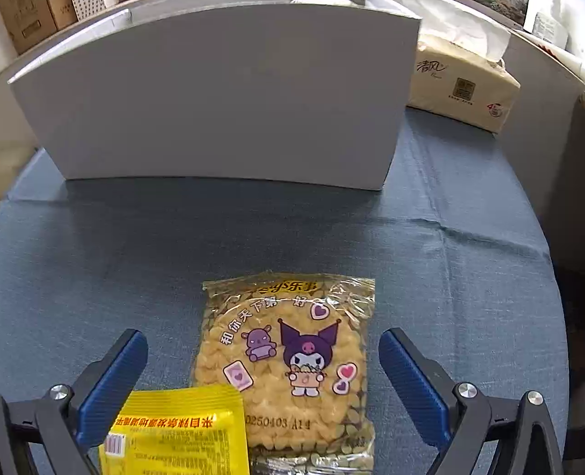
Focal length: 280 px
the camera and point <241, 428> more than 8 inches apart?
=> no
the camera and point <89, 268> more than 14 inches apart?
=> no
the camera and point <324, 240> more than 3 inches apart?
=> yes
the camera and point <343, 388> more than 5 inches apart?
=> no
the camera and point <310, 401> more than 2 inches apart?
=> yes
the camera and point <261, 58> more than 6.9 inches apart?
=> no
